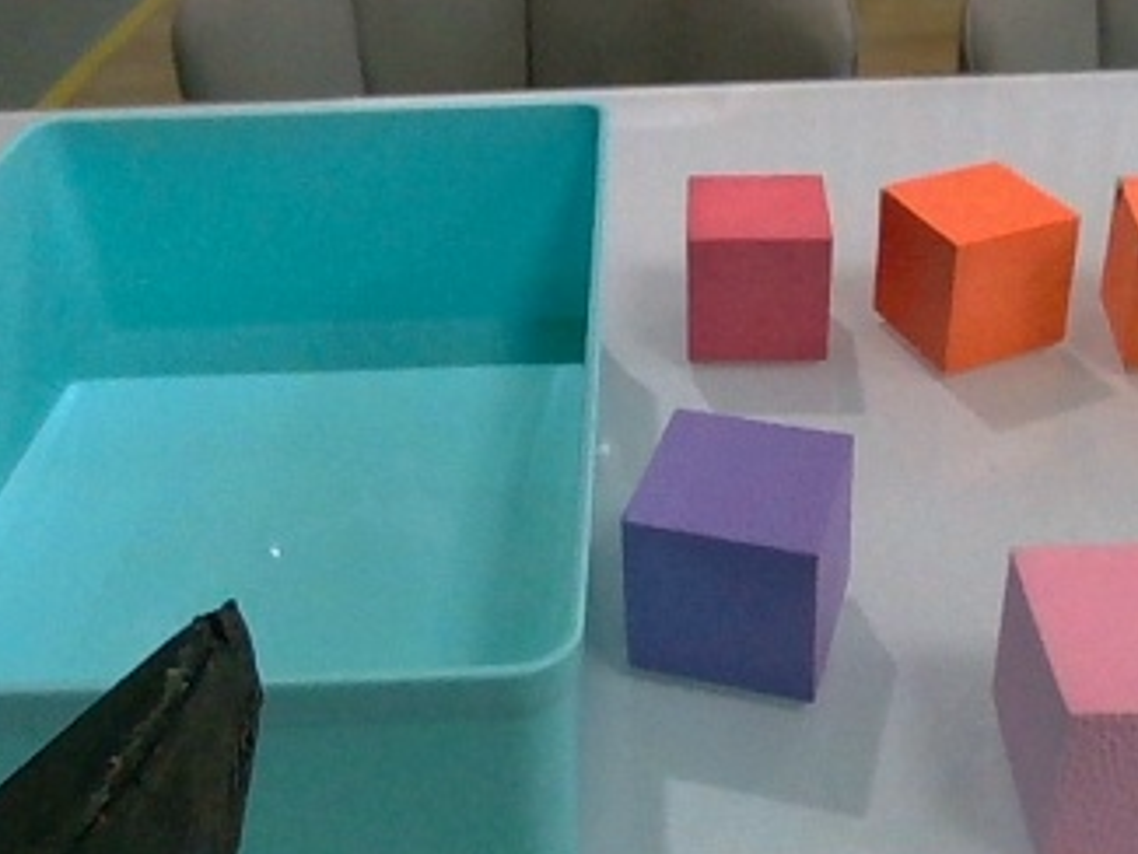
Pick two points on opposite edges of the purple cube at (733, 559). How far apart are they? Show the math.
Real size ≈ 8.0 cm
Opposite edges: (714, 682), (756, 422)
Apparent size = √((756 - 714)² + (682 - 422)²) = 263 px
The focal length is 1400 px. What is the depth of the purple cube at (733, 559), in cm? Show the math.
Depth = focal length × real size / apparent size = 1400 × 8.0 / 263 = 42.6 cm
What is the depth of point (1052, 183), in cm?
72.8
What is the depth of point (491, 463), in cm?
53.0
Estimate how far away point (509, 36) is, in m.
1.050
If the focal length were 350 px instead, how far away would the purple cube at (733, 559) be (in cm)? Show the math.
Depth = focal length × real size / apparent size = 350 × 8.0 / 263 = 10.6 cm
